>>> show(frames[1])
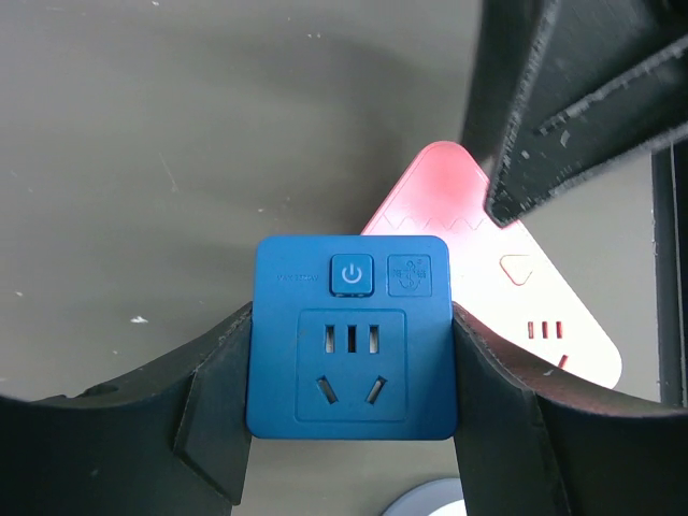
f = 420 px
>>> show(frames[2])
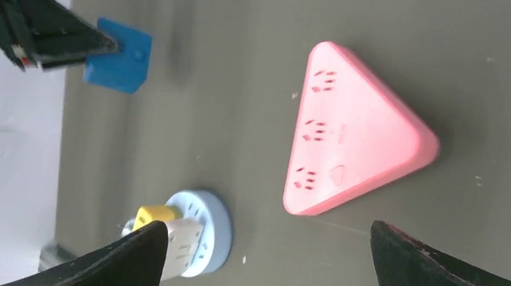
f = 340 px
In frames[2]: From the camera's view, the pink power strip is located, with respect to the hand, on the right.
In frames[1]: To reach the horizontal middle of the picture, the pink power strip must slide left.
